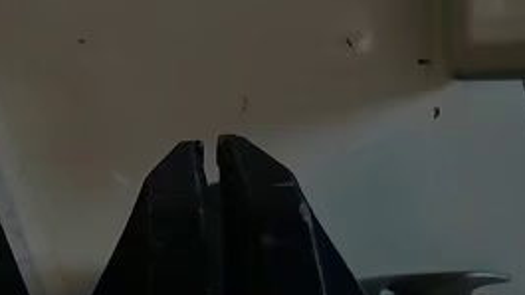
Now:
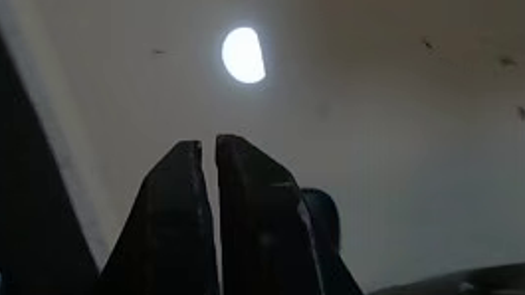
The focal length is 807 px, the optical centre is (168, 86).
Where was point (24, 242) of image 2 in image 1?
out of view
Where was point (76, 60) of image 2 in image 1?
out of view
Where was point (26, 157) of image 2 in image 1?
out of view
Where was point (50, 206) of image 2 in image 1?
out of view
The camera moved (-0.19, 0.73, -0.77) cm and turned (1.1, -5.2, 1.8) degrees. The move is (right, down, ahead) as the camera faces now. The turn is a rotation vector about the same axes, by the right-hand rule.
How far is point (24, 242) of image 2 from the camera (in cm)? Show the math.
In image 1: out of view, so can't triangulate
Depth ≈ 66.8 cm
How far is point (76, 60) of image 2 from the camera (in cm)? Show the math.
In image 1: out of view, so can't triangulate
Depth ≈ 69.5 cm
